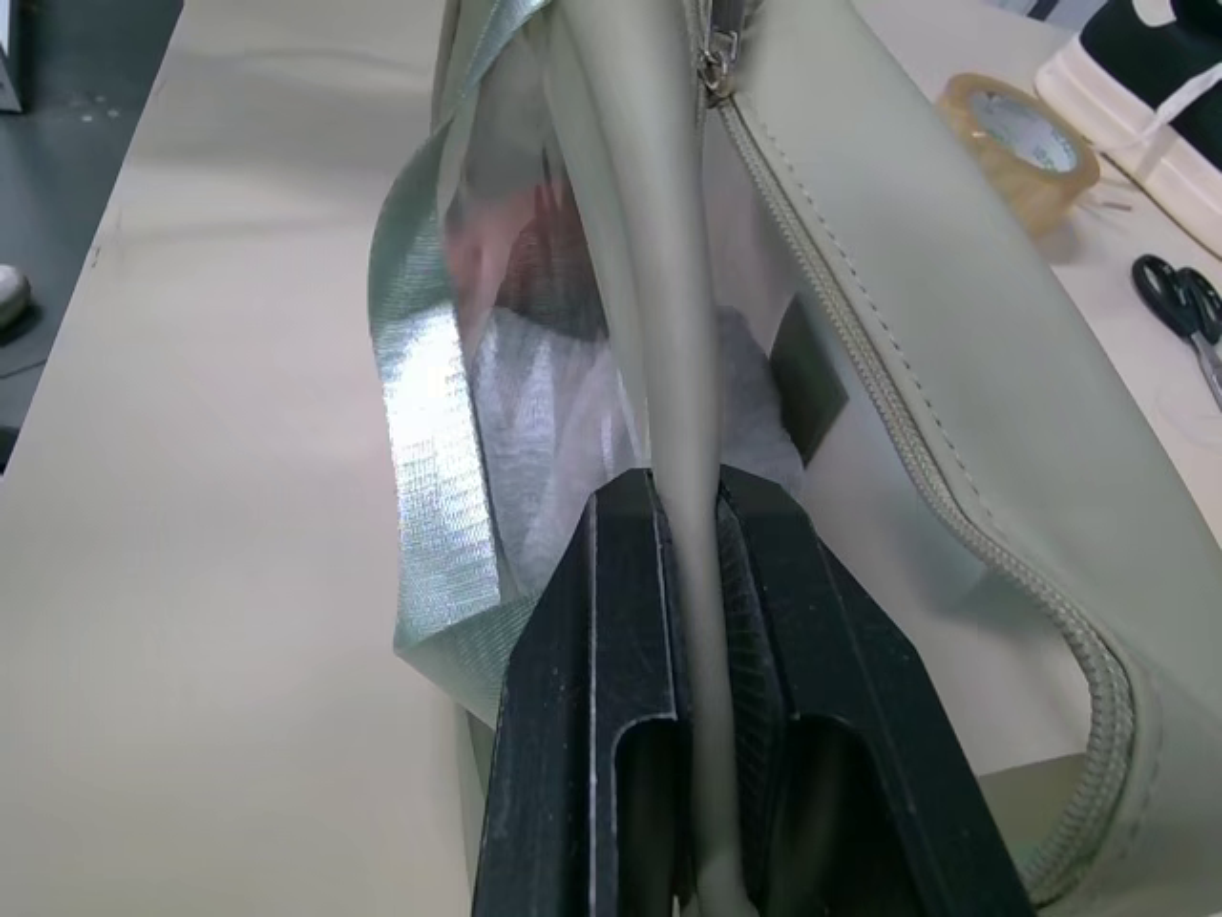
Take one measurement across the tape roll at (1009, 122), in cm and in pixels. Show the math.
True size ≈ 8.8 cm
Endpoints: (972, 72), (1070, 204)
Apparent size = sqrt((1070 - 972)^2 + (204 - 72)^2) = 164 px
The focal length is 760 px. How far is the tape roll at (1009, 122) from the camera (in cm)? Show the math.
Depth = focal length * true size / apparent size = 760 * 8.8 / 164 = 40.8 cm
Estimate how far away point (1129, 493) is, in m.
0.085
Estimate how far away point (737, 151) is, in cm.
10.4
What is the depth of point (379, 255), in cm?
17.1
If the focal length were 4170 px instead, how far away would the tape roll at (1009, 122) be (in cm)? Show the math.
Depth = focal length * true size / apparent size = 4170 * 8.8 / 164 = 223.8 cm
